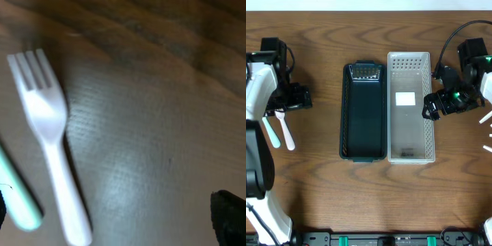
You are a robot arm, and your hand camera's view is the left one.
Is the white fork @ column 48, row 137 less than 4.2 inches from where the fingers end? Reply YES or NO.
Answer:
YES.
